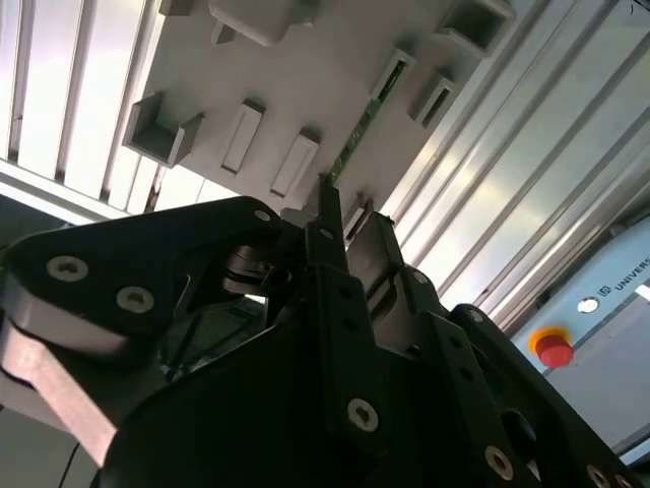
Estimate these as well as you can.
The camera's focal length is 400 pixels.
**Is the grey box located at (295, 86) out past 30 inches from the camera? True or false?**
False.

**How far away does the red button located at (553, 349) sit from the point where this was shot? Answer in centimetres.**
35.0 centimetres.

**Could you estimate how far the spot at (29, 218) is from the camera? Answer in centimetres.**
126.8 centimetres.

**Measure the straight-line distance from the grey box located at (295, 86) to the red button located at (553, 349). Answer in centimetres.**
30.9 centimetres.

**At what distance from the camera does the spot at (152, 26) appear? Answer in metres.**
0.284 metres.

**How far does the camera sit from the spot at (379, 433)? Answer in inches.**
2.5 inches.

